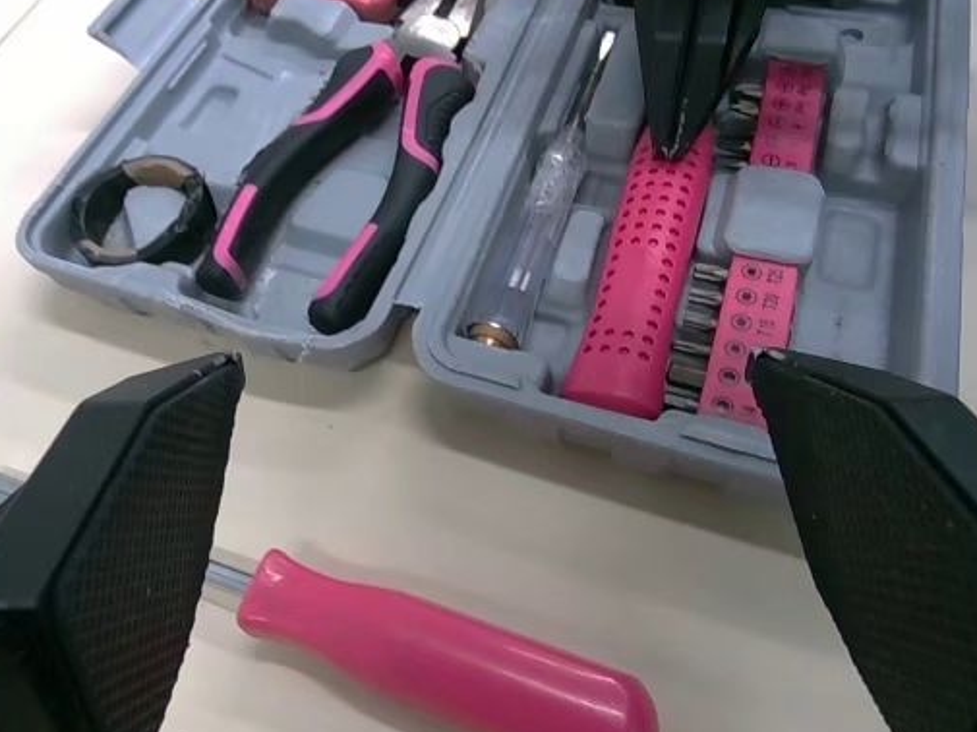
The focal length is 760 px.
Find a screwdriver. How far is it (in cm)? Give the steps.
Position in the image: (560, 707)
Edge pixels: (414, 706), (449, 610)
Span in pixels = √((449 − 414)² + (706 − 610)²) = 102 px
Real span ≈ 1.8 cm
Distance from the camera = focal length × real span / span in pixels = 760 × 1.8 / 102 = 13.4 cm
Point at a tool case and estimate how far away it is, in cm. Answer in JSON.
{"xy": [233, 72], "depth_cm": 26.1}
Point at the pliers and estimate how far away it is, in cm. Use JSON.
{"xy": [422, 57], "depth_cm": 24.7}
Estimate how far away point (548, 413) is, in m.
0.167
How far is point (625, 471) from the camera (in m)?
0.176
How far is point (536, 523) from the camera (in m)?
0.173
